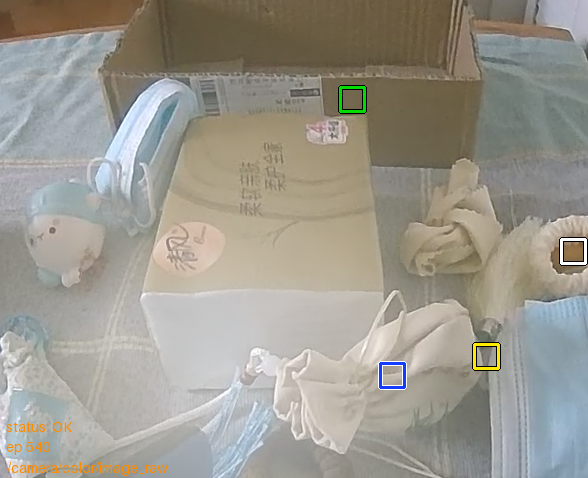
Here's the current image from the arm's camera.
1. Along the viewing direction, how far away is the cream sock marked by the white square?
315mm.
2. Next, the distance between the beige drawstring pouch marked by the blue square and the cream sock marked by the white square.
141mm.
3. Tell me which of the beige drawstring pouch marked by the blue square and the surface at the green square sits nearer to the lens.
The beige drawstring pouch marked by the blue square.
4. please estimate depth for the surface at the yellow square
292mm.
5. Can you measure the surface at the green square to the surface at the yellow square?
166mm.
